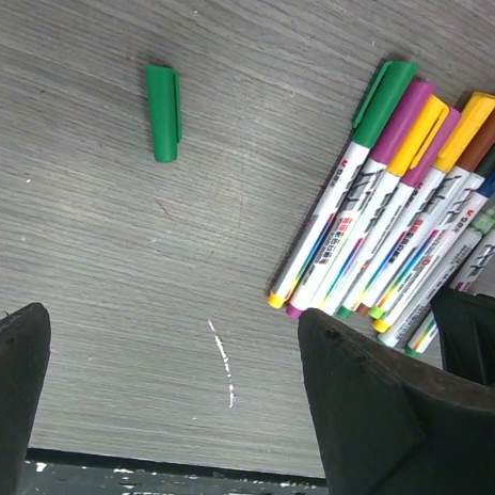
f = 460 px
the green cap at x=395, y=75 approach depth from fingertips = 12 centimeters
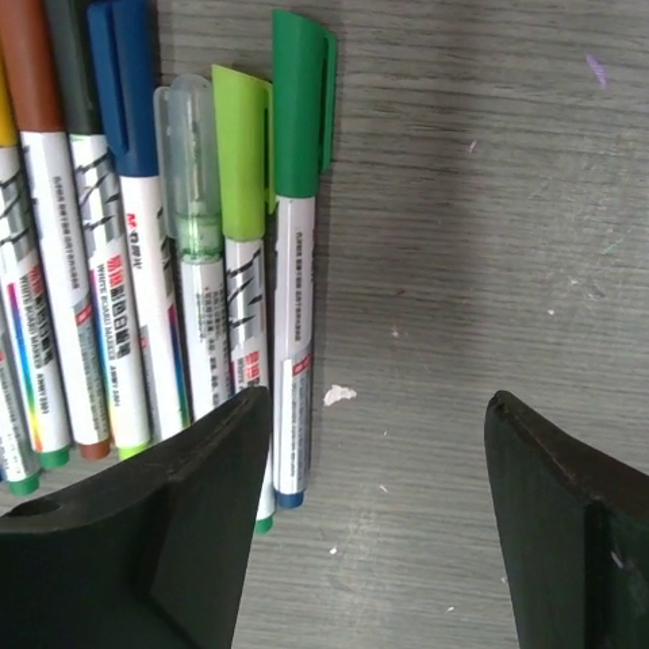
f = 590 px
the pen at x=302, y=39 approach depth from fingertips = 6 centimeters
